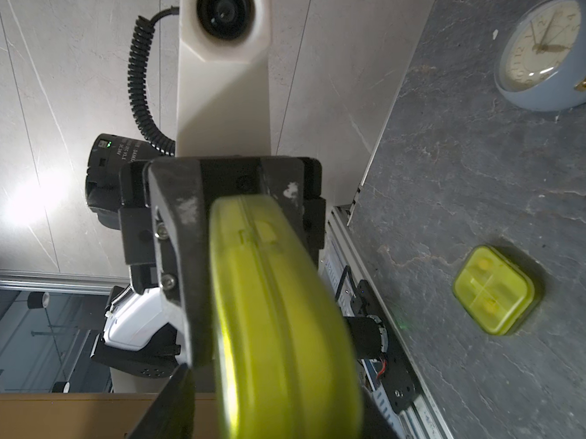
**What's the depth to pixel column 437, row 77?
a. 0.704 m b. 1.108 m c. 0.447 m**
c. 0.447 m

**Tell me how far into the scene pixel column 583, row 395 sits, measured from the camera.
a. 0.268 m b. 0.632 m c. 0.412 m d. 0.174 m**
a. 0.268 m

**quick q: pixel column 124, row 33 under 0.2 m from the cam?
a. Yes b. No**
b. No

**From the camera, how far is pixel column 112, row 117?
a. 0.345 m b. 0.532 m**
b. 0.532 m

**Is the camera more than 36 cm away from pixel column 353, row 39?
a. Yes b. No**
a. Yes

